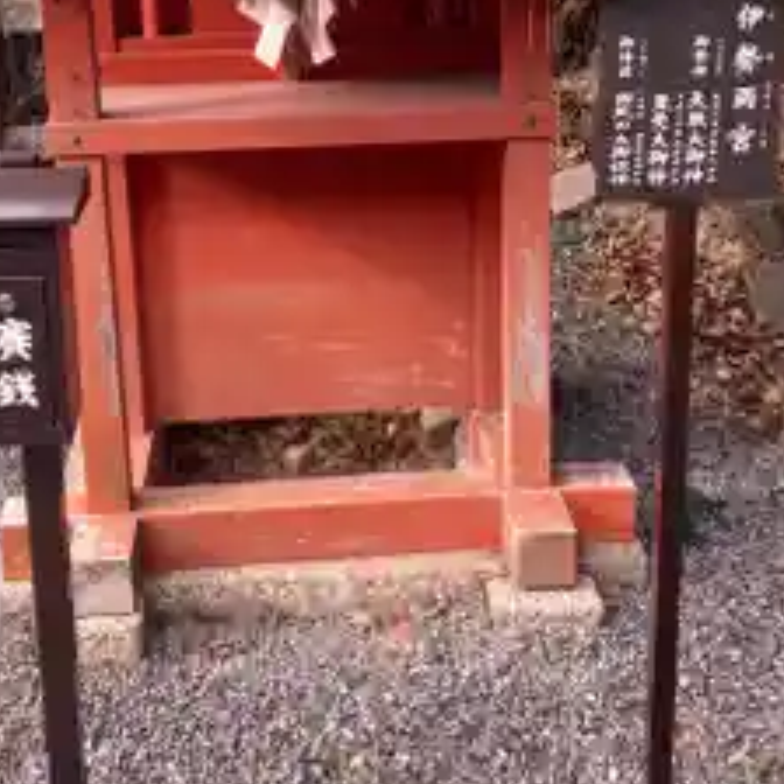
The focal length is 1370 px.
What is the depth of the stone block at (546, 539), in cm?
300.8
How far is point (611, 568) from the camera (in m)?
3.132
